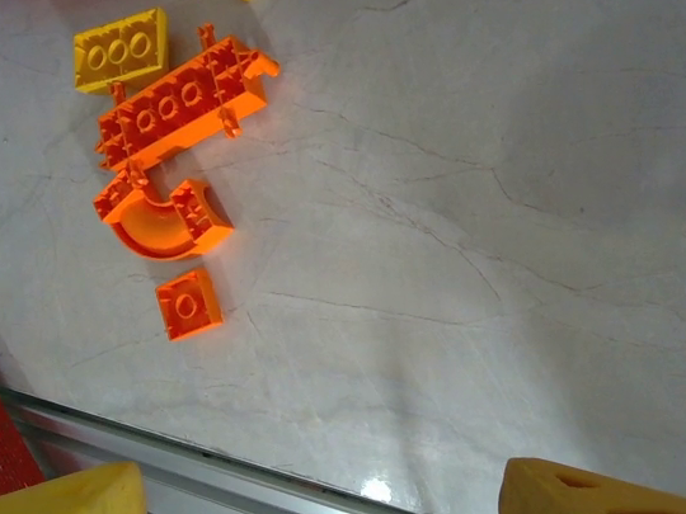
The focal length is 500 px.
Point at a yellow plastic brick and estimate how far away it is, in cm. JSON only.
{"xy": [120, 51], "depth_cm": 27.9}
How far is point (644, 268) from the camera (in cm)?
19.3
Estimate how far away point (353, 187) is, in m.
0.24
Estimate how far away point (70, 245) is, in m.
0.33
